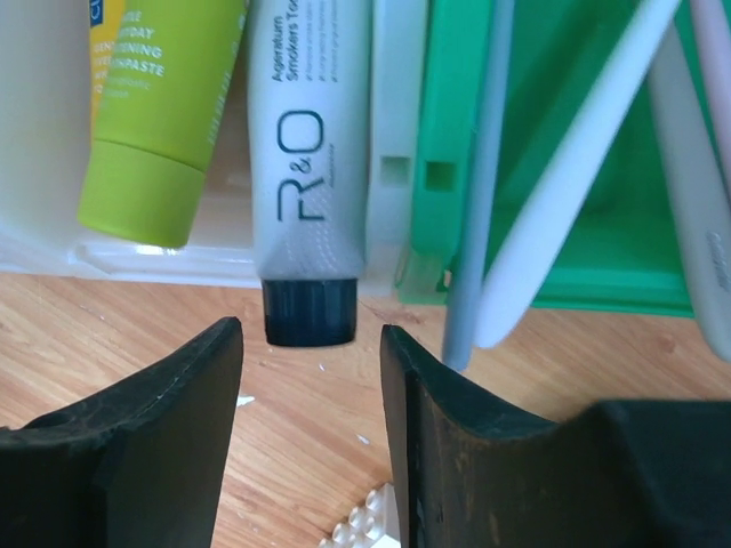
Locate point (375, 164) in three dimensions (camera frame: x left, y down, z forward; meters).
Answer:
(-0.002, -0.025, 0.112)

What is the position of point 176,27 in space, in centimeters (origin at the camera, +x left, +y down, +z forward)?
(4.5, -5.8, 11.2)

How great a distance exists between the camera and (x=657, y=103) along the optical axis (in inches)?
5.56

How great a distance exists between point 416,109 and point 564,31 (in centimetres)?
9.0

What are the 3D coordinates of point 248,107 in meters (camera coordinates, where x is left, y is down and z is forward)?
(0.033, -0.046, 0.134)

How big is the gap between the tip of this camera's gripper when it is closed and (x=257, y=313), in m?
0.076

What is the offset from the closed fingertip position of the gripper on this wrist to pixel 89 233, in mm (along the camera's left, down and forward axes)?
(75, -31, 8)

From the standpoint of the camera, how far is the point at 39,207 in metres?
0.137

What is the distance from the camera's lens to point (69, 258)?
155 millimetres

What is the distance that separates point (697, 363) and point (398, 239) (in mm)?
171

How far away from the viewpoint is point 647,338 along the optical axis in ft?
0.703

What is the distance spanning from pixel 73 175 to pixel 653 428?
16.6 cm

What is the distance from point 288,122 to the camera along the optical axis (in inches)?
4.96

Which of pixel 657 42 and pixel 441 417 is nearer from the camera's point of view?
pixel 441 417

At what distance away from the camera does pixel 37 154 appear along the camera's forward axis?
0.134m

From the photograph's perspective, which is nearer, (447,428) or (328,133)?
(447,428)

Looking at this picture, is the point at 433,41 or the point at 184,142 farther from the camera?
the point at 184,142

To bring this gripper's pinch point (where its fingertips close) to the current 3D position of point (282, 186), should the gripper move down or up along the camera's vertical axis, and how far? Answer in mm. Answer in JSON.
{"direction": "up", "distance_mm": 40}

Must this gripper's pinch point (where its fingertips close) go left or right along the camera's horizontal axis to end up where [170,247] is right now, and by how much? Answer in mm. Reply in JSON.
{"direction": "left", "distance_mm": 33}

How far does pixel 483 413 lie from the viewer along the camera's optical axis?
0.079m

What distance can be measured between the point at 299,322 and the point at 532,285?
68 millimetres

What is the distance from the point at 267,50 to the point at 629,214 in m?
0.133

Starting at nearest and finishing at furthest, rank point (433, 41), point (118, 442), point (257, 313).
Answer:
point (118, 442) < point (433, 41) < point (257, 313)

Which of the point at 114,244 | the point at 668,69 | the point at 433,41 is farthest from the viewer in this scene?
the point at 114,244

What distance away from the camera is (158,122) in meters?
0.113

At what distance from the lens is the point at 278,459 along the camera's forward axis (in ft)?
0.834

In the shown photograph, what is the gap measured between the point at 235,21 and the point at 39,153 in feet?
0.229
